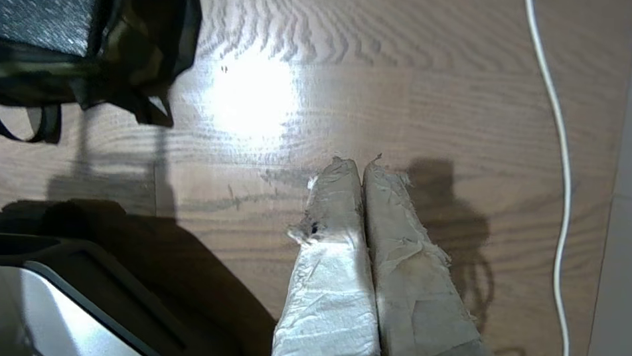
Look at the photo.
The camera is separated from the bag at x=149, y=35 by 18.0 inches.
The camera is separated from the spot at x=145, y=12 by 17.5 inches.
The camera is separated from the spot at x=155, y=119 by 21.8 inches.
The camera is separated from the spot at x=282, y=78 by 21.4 inches.
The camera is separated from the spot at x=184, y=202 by 22.2 inches.
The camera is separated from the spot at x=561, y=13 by 20.7 inches.
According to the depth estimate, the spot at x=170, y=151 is 21.9 inches from the camera.
